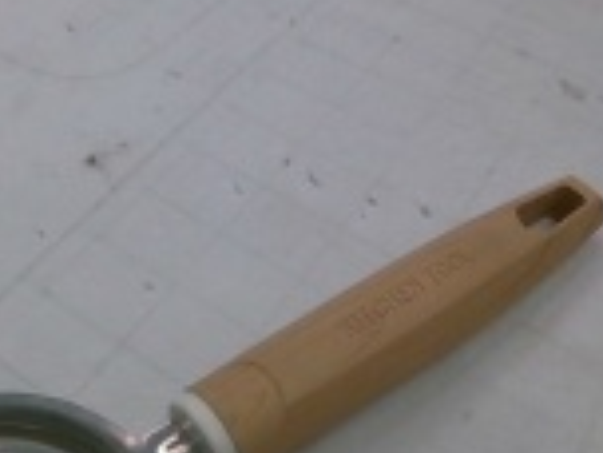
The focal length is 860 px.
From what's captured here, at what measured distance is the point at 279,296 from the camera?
0.206 meters

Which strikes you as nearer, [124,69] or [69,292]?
[69,292]

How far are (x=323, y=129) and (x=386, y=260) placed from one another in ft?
0.156

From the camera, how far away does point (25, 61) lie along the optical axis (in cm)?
24.9

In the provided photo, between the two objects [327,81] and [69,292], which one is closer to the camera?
[69,292]

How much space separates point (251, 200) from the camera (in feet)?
0.737

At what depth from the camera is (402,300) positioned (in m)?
0.189

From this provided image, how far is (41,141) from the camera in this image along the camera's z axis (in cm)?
22.9

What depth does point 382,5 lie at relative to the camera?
287mm

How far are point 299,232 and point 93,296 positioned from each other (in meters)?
0.054

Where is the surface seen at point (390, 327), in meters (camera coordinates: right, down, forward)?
(0.018, 0.021, 0.184)

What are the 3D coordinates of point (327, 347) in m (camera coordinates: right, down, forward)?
(0.005, 0.024, 0.177)

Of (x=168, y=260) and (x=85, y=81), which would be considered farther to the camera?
(x=85, y=81)

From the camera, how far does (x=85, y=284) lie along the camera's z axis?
0.660 ft

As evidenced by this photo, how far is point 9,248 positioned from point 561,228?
0.438ft

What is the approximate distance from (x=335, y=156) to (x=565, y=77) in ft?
0.282

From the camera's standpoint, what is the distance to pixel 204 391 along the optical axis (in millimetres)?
167
